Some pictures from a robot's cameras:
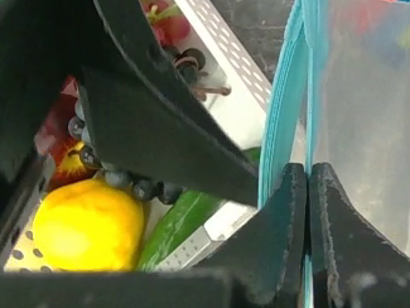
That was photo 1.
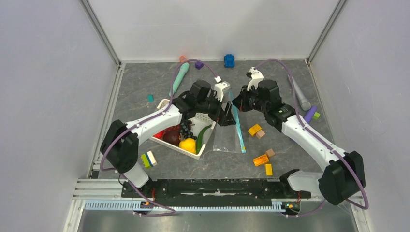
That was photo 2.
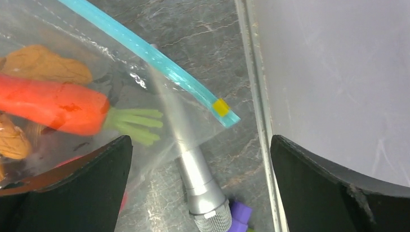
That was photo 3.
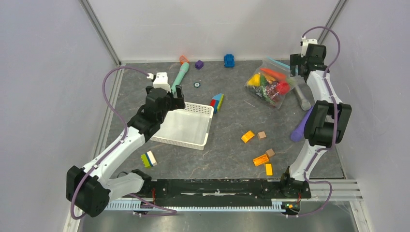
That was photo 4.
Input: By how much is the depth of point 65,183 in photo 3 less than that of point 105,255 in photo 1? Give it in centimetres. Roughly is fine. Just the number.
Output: 31
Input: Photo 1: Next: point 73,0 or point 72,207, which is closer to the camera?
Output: point 73,0
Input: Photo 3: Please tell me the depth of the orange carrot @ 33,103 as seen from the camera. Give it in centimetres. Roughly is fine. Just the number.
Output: 18
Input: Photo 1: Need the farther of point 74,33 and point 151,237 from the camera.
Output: point 151,237
